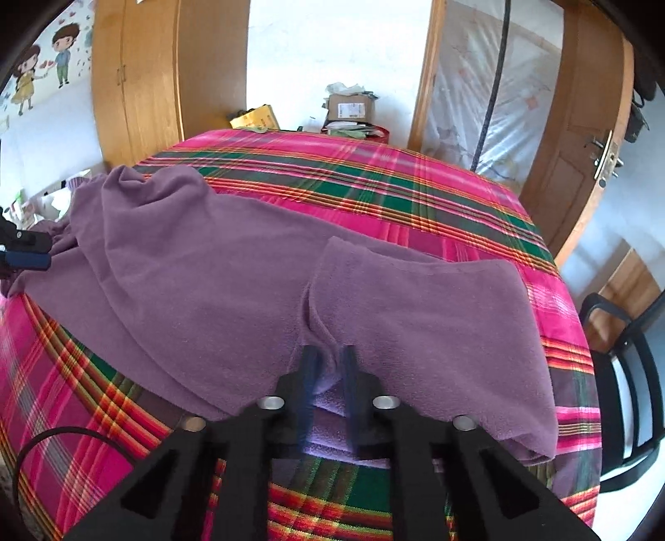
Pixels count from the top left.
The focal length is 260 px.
### Looking at this photo, what's the depth of the spot at (x=161, y=383)? Use a full sentence.
In camera coordinates, the spot at (x=161, y=383) has a depth of 119 millimetres.

### Which one is more distant from the lens: the cardboard box at (x=350, y=106) or the purple fleece garment at (x=249, y=291)? Use a full sentence.
As for the cardboard box at (x=350, y=106) and the purple fleece garment at (x=249, y=291), the farther away is the cardboard box.

### What's the camera depth reading for the spot at (x=207, y=127)? Use a full sentence.
The camera is separated from the spot at (x=207, y=127) by 974 millimetres.

### Which one is more in the foreground, the spot at (x=489, y=127) or the spot at (x=305, y=380)? Use a full sentence.
In the depth comparison of the spot at (x=489, y=127) and the spot at (x=305, y=380), the closer one is the spot at (x=305, y=380).

### the depth at the spot at (x=262, y=145)? Use a full sentence.
The distance between the lens and the spot at (x=262, y=145) is 424 millimetres.

### What is the depth value of the spot at (x=267, y=78)? Use a full sentence.
The picture puts the spot at (x=267, y=78) at a depth of 1047 millimetres.

